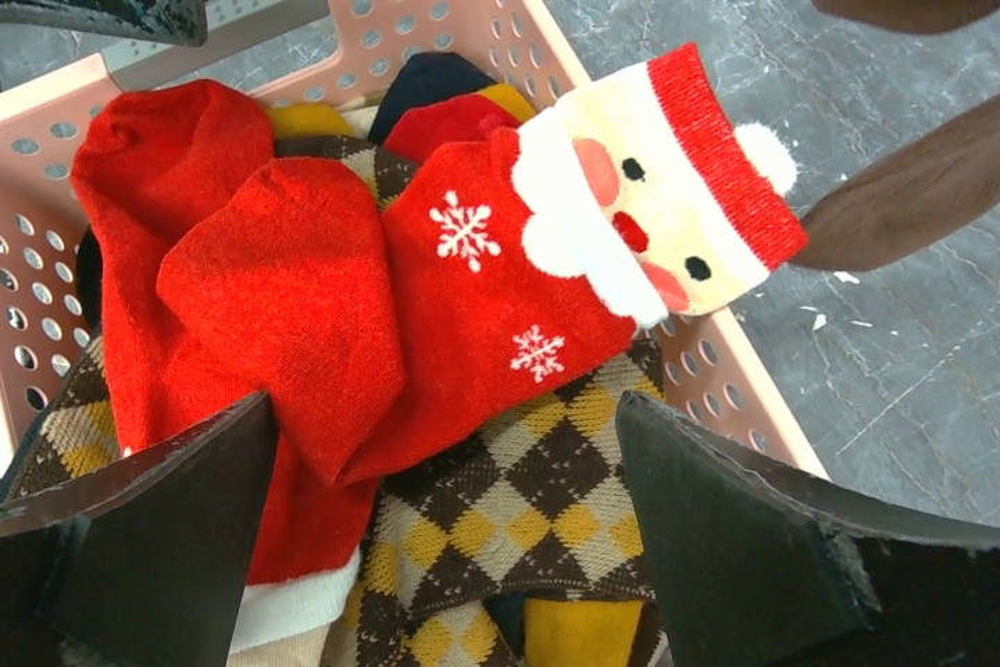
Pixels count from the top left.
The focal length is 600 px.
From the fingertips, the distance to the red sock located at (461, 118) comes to 4.3 inches.
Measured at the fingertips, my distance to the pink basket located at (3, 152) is 7.4 inches.
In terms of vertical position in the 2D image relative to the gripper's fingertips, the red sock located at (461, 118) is further up.
